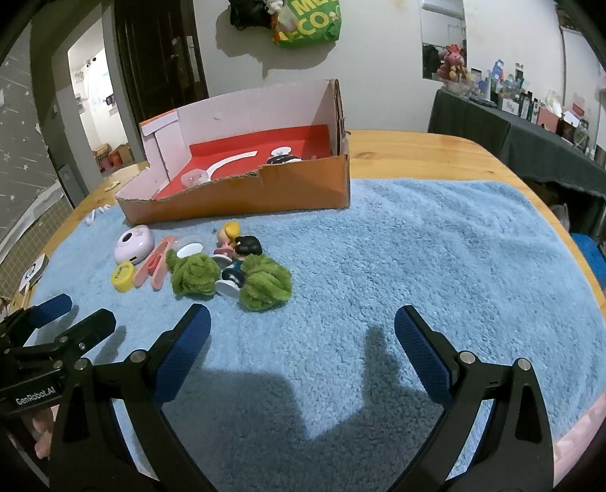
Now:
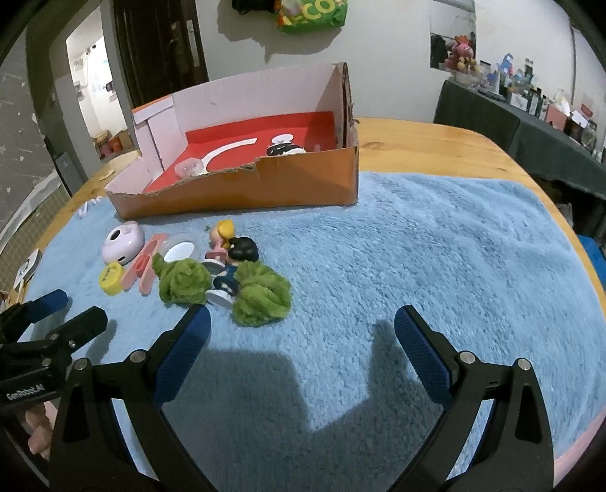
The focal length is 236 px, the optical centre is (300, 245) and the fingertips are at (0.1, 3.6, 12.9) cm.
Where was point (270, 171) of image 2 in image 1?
[272, 178]
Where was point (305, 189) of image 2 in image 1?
[303, 194]
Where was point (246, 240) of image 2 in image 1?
[251, 238]
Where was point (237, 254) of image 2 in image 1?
[243, 250]
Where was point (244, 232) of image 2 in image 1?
[249, 233]
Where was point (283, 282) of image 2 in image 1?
[285, 271]
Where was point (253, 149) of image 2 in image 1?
[254, 161]
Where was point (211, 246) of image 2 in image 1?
[218, 246]
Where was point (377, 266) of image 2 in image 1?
[368, 258]
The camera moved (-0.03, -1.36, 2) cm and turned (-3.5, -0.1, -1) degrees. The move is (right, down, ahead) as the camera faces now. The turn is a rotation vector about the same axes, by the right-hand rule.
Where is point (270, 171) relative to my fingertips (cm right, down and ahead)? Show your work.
Match in image 1: (272, 178)
Lens distortion: small
Without the rotation = (272, 178) rotated by (3.5, 0.1, 1) degrees = (273, 162)
Shift in y = 162 - 171 = -9 px, too small to triangulate
Estimated depth ≈ 16.3 cm
Right of the camera ≈ -2.2 cm
Down from the camera ≈ -5.3 cm
Offset = (right, down, depth) - fingertips = (-2.2, -5.3, 16.3) - (0.1, 3.6, 12.9) = (-2.3, -8.9, 3.4) cm
Would the fingertips close on that exact spot? no
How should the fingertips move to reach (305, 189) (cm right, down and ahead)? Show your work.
Match in image 1: (303, 194)
Lens distortion: small
Without the rotation = (303, 194) rotated by (3.5, 0.1, 1) degrees = (304, 179)
Shift in y = 179 - 189 = -10 px
Pixels from centre = 179 - 245 = -66 px
Depth = (focal length * move down - pixels from centre * move ahead) / shift = (236 * (-1.36) - (-66) * 2) / (-10) = (-320.96 - (-132)) / (-10) = -188.96 / (-10) = 18.9 cm
Right of the camera = (x - centre x) * depth / focal length = (305 - 300) * 18.9 / 236 = 0.4 cm
Down from the camera = (y - centre y) * depth / focal length = (189 - 245) * 18.9 / 236 = -4.5 cm
Offset = (right, down, depth) - fingertips = (0.4, -4.5, 18.9) - (0.1, 3.6, 12.9) = (0.3, -8.1, 6.0) cm
Would the fingertips close on that exact spot? no
